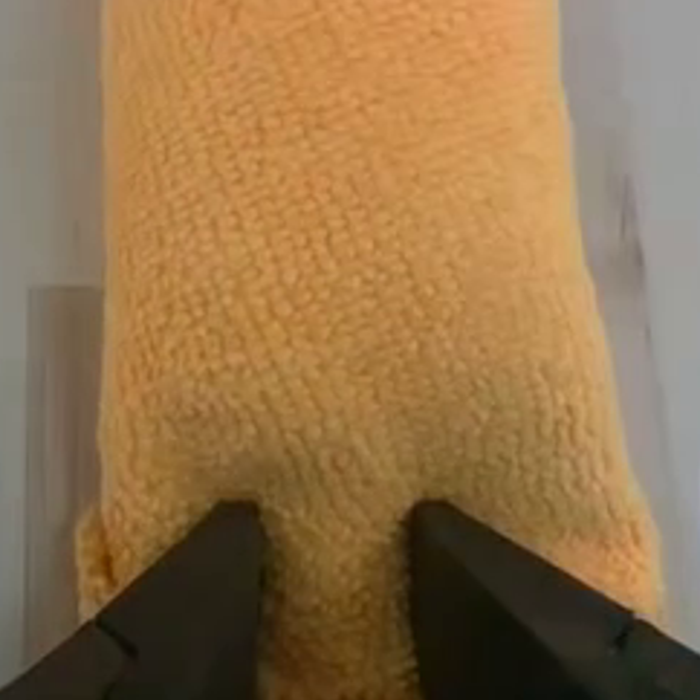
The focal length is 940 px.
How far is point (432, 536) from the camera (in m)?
0.094
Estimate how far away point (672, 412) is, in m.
0.117
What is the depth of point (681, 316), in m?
0.120
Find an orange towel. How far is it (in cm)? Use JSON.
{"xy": [360, 345], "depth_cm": 10.3}
